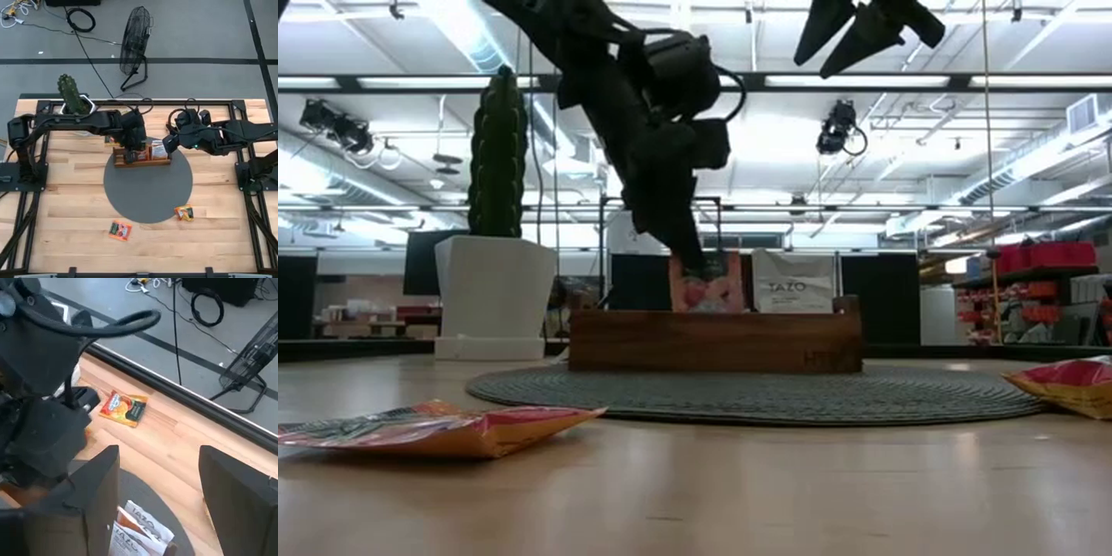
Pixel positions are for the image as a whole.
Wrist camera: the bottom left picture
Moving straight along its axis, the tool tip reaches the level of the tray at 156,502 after 0.22 m.
